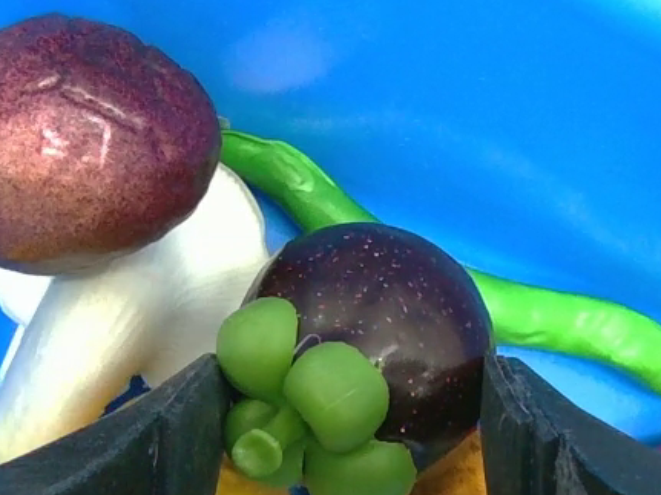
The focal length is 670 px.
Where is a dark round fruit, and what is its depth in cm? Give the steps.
Position in the image: (69, 123)
Opposite edges: (25, 20), (114, 256)
Size in the image = √((114 - 25)² + (256 - 20)²) = 252 px
Real size ≈ 4.8 cm
Depth = focal length · real size / size in the image = 670 · 4.8 / 252 = 12.8 cm
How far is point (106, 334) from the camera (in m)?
0.157
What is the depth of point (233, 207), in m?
0.190
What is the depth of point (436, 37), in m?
0.132
